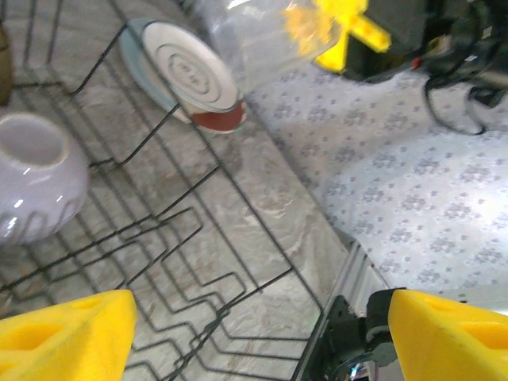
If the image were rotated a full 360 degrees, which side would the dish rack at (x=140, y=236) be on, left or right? left
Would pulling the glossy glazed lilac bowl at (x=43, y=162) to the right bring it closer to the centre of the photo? yes
